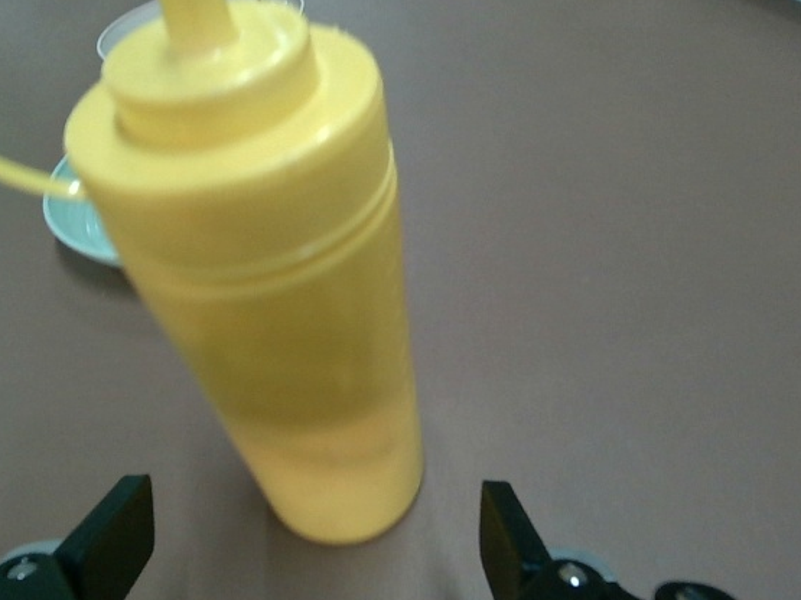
* **Euclidean distance to the yellow bottle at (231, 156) from fingertips:** 11.1 centimeters.
